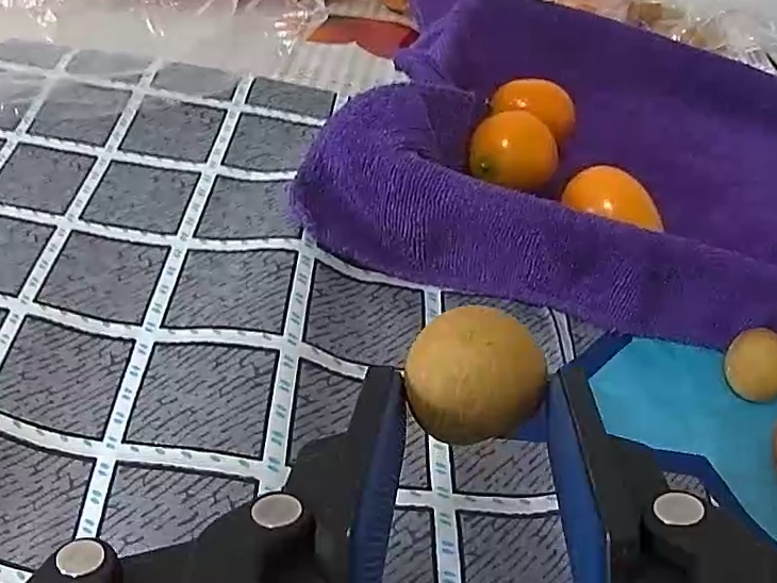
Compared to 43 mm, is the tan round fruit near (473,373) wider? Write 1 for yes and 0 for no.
0
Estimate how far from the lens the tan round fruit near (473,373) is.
~11.3 cm
